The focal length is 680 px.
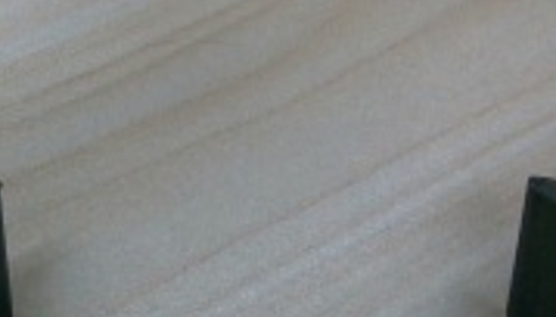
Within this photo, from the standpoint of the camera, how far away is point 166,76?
12.5 centimetres

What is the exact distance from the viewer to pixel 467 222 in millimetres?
116

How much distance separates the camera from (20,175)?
0.112m

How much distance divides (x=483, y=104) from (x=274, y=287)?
0.053 m

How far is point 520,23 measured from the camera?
5.50 inches

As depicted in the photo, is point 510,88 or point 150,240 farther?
point 510,88

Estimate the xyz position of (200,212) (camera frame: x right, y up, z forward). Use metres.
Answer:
(-0.013, -0.009, 0.112)

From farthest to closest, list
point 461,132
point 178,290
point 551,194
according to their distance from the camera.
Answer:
point 461,132 > point 178,290 > point 551,194

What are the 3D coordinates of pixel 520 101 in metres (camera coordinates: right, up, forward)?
(0.044, 0.011, 0.130)

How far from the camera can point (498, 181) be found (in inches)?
4.75

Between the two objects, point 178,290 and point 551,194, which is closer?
point 551,194

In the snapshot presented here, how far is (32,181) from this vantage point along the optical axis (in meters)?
0.112

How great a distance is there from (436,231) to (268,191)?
29mm

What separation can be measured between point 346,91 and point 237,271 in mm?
41

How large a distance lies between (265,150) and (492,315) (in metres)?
0.045

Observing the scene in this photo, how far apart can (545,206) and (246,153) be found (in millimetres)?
51

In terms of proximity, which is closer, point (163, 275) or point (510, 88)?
point (163, 275)

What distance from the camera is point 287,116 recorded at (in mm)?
123

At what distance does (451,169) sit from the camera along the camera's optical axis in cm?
12.1

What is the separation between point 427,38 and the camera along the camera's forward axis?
0.135 meters

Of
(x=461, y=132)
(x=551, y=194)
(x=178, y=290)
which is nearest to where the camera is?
(x=551, y=194)

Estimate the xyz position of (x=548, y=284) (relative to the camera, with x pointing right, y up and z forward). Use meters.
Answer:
(0.032, -0.015, 0.083)

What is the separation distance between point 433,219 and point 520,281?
19 mm
